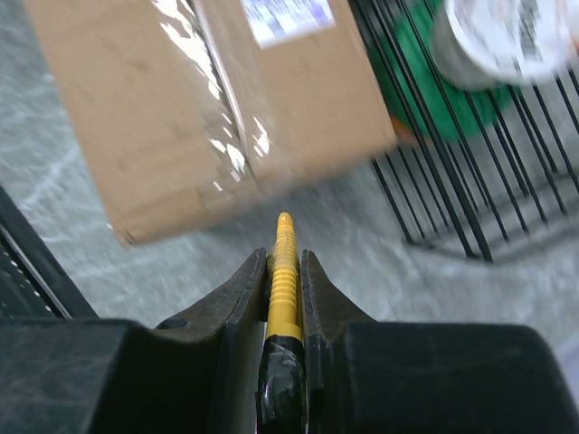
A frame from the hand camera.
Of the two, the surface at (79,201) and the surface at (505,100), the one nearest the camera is the surface at (505,100).
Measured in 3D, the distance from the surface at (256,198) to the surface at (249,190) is 0.7 cm.
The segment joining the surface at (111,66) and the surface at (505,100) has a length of 28.7 cm.
